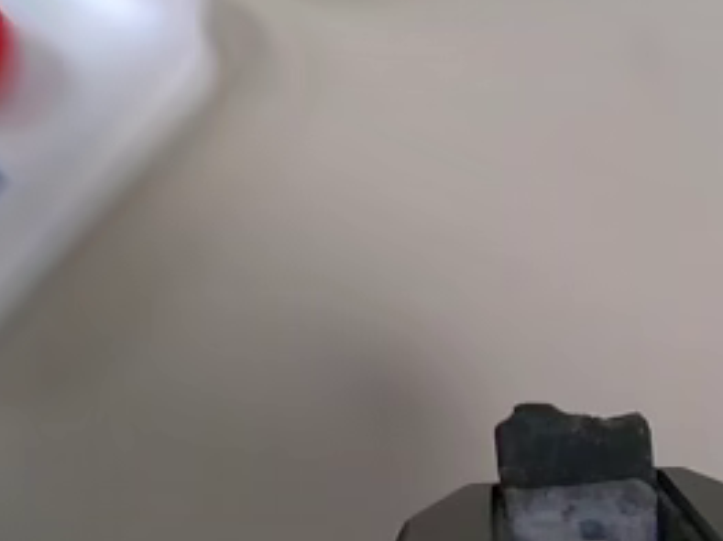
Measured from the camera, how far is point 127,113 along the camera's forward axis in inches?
7.52

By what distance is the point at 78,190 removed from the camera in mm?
181

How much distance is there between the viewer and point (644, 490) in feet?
0.280

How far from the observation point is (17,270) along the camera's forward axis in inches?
6.77

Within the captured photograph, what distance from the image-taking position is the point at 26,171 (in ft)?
0.596

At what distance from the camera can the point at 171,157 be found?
0.614ft

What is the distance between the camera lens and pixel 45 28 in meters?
0.198
